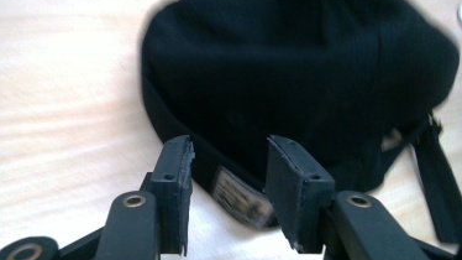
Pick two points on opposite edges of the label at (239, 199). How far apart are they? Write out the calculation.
True size ≈ 3.8 cm
Endpoints: (214, 182), (271, 221)
Size in the image = sqrt((271 - 214)^2 + (221 - 182)^2) = 69 px
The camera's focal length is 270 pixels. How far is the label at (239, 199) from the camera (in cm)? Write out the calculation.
Distance = focal length * true size / size in the image = 270 * 3.8 / 69 = 14.9 cm
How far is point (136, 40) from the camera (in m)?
0.231
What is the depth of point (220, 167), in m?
0.131
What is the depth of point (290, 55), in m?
0.129
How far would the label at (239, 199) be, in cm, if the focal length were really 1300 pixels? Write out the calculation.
Distance = focal length * true size / size in the image = 1300 * 3.8 / 69 = 71.6 cm
